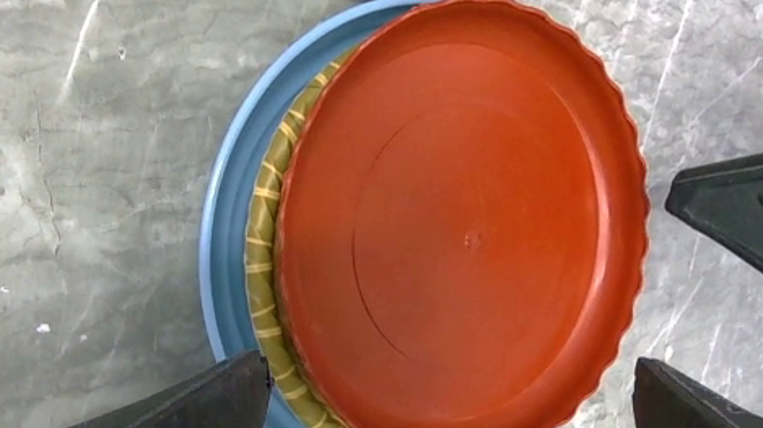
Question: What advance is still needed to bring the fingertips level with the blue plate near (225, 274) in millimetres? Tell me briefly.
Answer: Roughly 49 mm ahead of the tips.

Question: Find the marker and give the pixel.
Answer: I'd need a view that shows the marker, and this one doesn't.

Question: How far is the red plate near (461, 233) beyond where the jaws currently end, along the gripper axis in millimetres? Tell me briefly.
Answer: Something like 95 mm.

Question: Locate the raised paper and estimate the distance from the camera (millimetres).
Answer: I don't see the raised paper anywhere in the frame.

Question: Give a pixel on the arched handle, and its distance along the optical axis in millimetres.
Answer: No arched handle in view, so I can't say.

